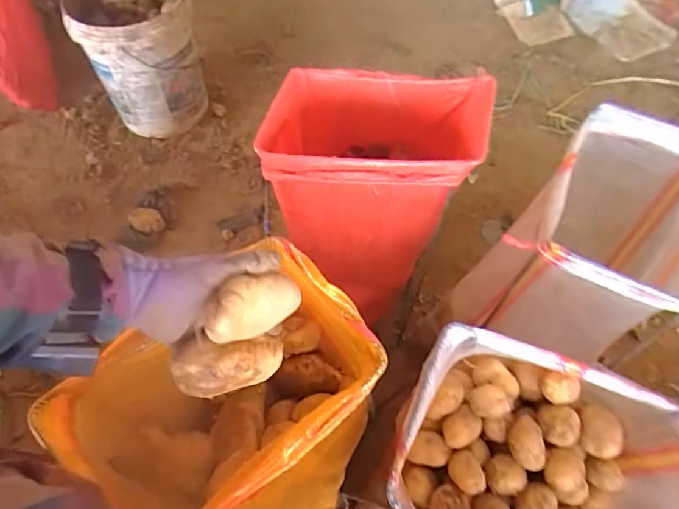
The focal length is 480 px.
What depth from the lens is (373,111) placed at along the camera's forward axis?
79.1 centimetres

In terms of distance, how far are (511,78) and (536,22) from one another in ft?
1.39

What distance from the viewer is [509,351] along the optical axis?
0.51m

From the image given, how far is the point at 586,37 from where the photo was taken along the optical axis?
165.2cm

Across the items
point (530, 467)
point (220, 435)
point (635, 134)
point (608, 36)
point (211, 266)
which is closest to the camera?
point (211, 266)

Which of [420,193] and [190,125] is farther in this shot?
[190,125]

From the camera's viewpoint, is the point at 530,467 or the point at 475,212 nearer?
the point at 530,467

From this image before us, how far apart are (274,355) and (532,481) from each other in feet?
1.14

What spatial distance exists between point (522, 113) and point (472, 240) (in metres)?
0.52

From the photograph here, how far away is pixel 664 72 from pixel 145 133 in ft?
5.40

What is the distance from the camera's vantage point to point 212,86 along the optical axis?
1484mm

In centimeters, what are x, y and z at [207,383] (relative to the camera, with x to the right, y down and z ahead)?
(-11.5, 11.3, 42.5)

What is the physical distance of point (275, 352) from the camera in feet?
1.52

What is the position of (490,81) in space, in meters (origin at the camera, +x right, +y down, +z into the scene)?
(0.220, -0.252, 0.706)

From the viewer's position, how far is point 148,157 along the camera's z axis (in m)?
1.44

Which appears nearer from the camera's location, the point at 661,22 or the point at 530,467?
the point at 530,467

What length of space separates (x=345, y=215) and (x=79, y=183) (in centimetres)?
98.0

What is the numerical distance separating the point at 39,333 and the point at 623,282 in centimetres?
57.1

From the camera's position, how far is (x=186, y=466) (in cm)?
57.9

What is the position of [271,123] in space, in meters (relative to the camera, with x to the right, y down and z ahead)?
(-0.092, -0.177, 0.654)

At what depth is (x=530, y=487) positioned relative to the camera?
56.1cm

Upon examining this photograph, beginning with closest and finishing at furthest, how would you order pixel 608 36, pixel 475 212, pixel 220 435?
1. pixel 220 435
2. pixel 475 212
3. pixel 608 36

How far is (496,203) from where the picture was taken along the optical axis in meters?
1.35
